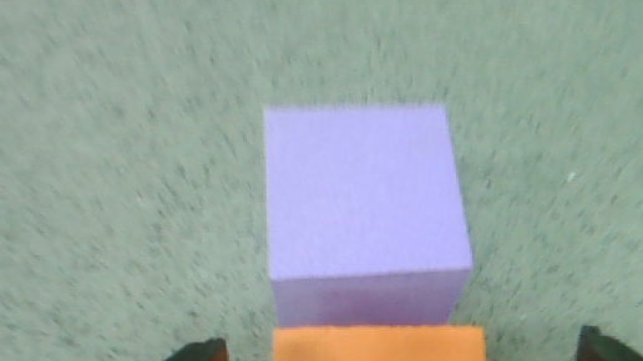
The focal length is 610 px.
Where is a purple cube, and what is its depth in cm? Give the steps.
Position in the image: (369, 248)
Edge pixels: (268, 217), (463, 214)
Size in pixels = sqrt((463 - 268)**2 + (217 - 214)**2) = 195 px
Physical size ~ 6.0 cm
Distance from the camera = focal length * physical size / size in pixels = 610 * 6.0 / 195 = 18.8 cm
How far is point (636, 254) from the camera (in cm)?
25.9
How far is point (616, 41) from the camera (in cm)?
31.9
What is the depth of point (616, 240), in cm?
26.2
